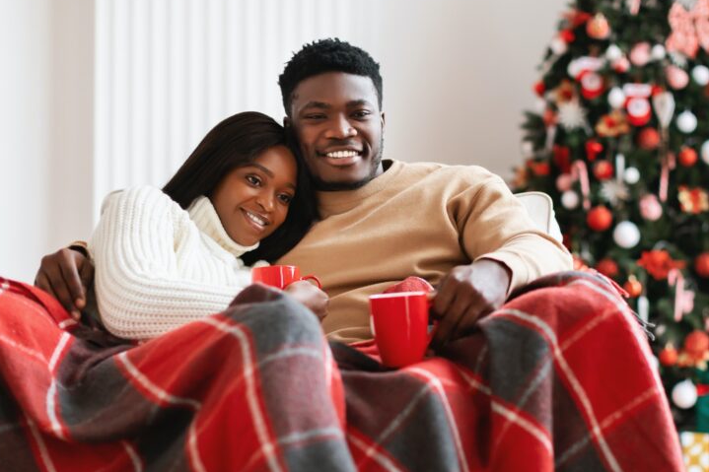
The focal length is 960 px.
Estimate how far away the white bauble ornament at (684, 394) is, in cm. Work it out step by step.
Endpoints: (685, 379), (685, 409)
Physical span ≈ 8.9 cm
Apparent span = 409 - 379 = 30 px
Depth = focal length · physical span / apparent span = 960 · 8.9 / 30 = 284.8 cm
